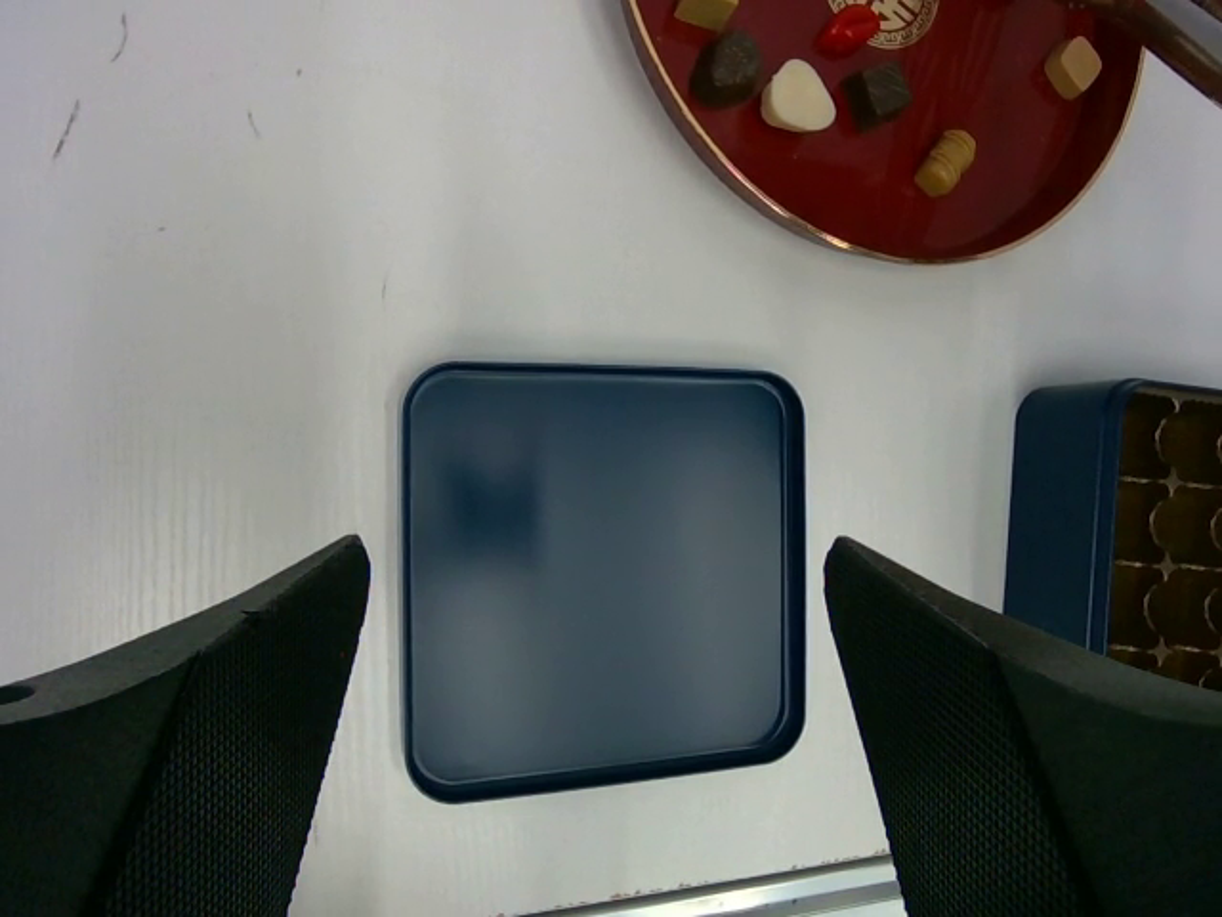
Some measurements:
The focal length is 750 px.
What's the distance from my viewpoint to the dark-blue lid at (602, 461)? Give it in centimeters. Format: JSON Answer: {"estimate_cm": 33.7}
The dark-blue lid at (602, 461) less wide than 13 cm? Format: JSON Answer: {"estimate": false}
